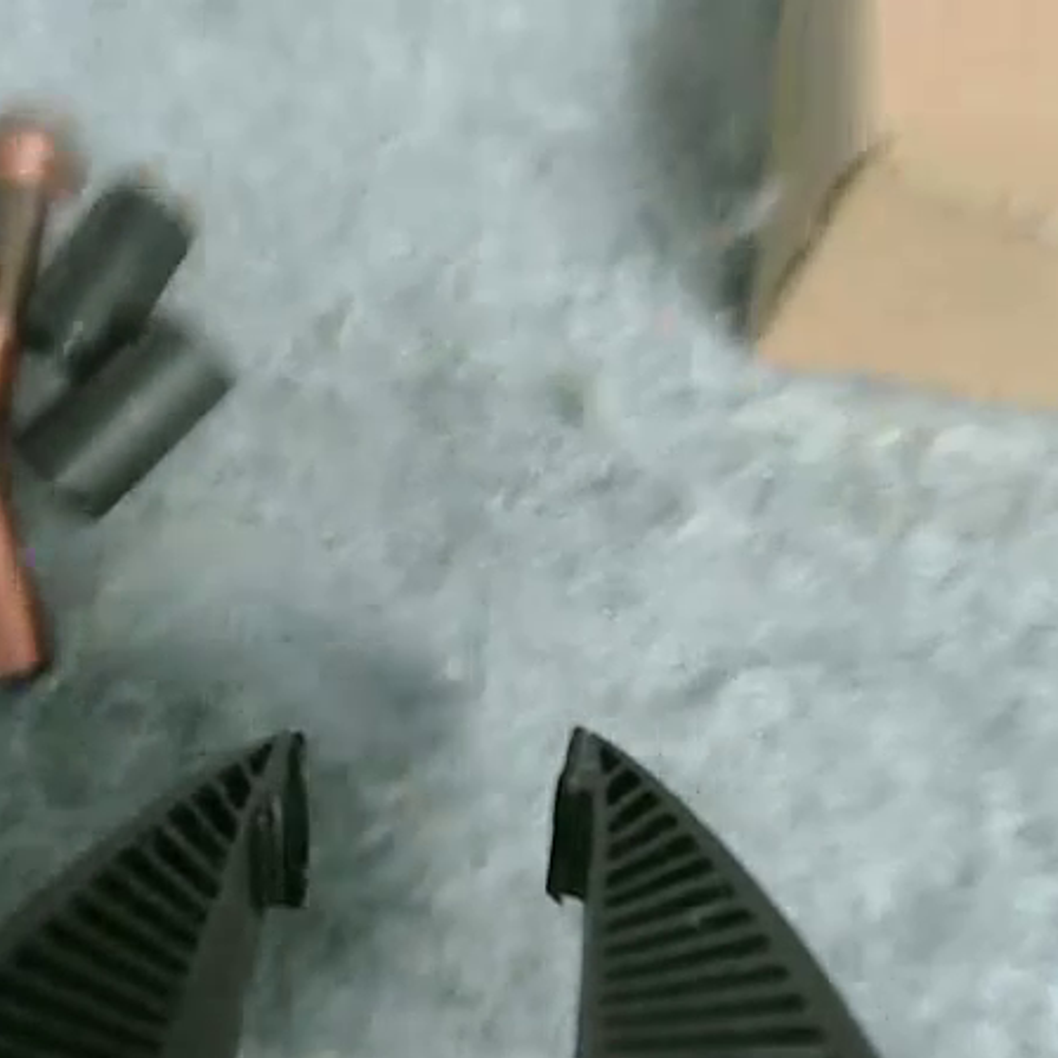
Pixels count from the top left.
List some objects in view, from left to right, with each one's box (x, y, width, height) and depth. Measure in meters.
- black cylinder: [17, 321, 214, 196]; 0.166 m
- black cylinder: [24, 179, 167, 196]; 0.177 m

